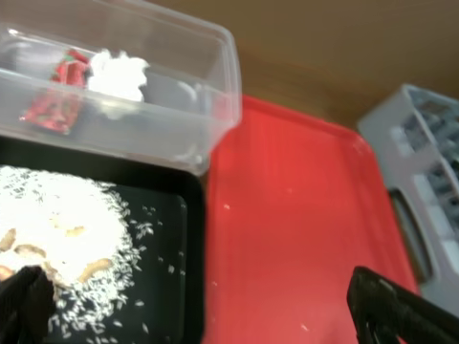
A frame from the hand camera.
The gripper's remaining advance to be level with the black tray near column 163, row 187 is 25.4cm.
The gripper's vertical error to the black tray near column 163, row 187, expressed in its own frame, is 10.7cm down.
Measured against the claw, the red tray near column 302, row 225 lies right.
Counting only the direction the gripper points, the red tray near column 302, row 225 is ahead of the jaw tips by 27.2cm.
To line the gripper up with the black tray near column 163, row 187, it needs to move 4.4cm to the left.
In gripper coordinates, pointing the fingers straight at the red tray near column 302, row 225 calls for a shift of 13.7cm to the right and 17.4cm down.
